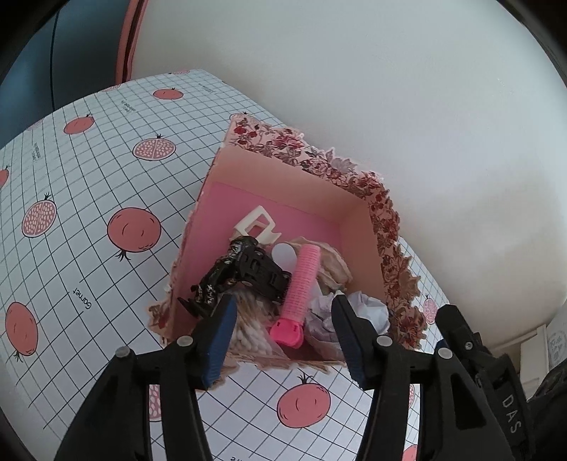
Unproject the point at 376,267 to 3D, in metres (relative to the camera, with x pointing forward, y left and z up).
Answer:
(0.260, -0.122, -0.031)

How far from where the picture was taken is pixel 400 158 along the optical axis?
1.315ft

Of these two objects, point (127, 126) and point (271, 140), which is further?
point (127, 126)

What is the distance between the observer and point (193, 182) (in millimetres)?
278

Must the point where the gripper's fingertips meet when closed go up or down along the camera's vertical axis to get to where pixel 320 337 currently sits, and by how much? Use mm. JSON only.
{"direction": "down", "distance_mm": 54}

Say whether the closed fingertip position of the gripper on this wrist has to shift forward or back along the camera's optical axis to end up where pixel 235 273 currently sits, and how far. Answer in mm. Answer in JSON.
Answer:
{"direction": "forward", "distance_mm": 52}

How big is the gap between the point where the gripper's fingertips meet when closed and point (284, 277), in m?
0.08

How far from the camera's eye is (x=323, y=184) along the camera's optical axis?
0.955ft

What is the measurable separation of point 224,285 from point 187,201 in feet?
0.47

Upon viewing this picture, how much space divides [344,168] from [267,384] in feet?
0.90

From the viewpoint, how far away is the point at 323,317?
0.20m

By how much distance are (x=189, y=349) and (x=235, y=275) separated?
0.383 ft

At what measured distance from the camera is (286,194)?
308 mm

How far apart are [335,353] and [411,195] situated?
0.41 metres

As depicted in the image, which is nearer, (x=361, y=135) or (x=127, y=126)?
(x=127, y=126)

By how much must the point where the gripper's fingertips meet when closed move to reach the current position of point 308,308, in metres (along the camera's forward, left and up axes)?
(0.082, -0.027, -0.032)

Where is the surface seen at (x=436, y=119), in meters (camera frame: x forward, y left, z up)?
(0.307, -0.317, 0.254)

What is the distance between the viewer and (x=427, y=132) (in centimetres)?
33.6

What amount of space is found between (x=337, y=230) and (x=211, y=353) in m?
0.31

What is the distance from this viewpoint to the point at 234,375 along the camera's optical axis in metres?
0.19

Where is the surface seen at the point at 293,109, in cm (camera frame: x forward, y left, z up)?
(46.9, -3.0, 33.3)

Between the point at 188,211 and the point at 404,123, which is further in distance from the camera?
the point at 404,123

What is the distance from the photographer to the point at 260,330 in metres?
0.16

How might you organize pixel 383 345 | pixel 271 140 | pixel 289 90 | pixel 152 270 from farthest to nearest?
pixel 289 90 > pixel 271 140 > pixel 152 270 > pixel 383 345

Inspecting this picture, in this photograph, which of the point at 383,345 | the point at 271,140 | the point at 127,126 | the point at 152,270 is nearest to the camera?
the point at 383,345

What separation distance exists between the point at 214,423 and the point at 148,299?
0.479ft

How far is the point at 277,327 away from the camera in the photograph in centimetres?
18.5
